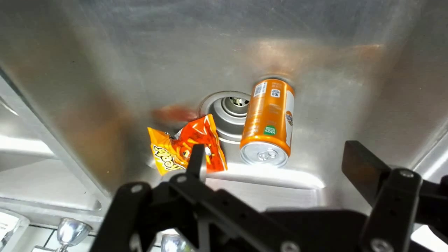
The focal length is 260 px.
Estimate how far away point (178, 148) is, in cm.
40.4
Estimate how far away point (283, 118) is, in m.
0.290
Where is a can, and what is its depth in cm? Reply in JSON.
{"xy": [266, 114], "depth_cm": 29.0}
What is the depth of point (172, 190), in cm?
11.3
